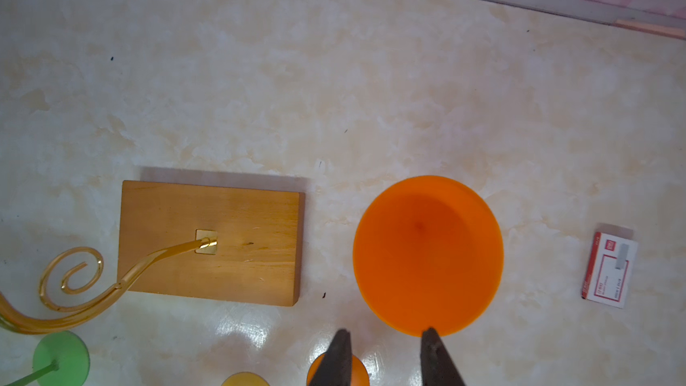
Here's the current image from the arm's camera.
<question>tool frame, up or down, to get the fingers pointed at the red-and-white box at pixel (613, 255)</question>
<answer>down</answer>
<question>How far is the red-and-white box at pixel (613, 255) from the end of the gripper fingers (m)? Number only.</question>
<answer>0.317</answer>
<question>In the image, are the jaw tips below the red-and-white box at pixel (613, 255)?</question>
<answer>yes</answer>
